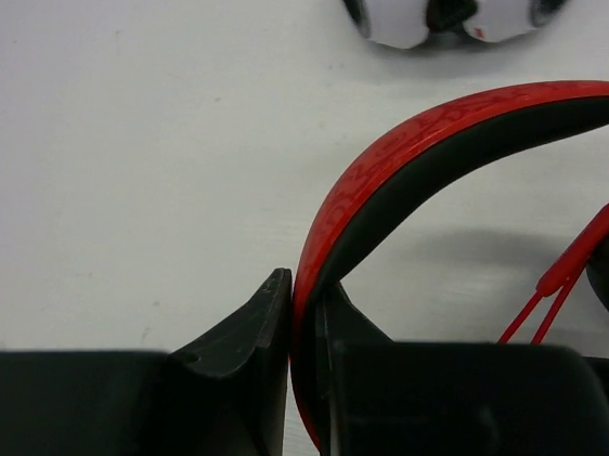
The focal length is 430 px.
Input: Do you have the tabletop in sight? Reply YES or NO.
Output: YES
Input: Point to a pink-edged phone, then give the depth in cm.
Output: not visible
